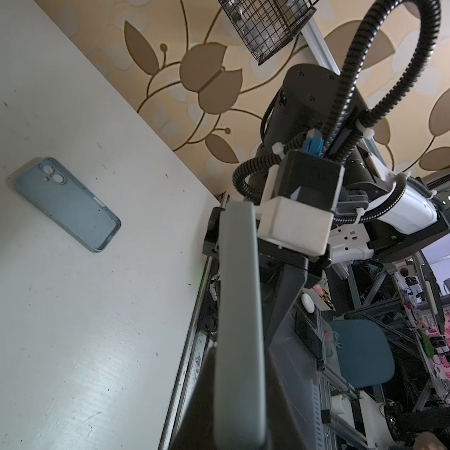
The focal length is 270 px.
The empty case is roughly 0.073 metres across.
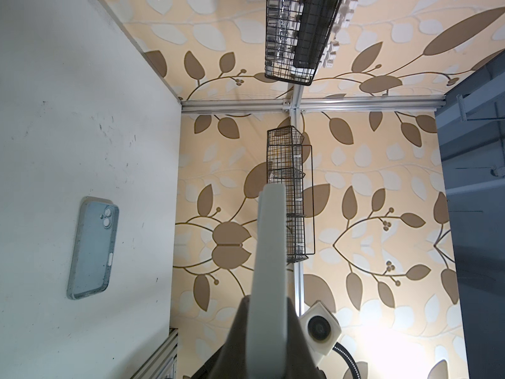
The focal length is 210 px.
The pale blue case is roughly 0.075 metres across.
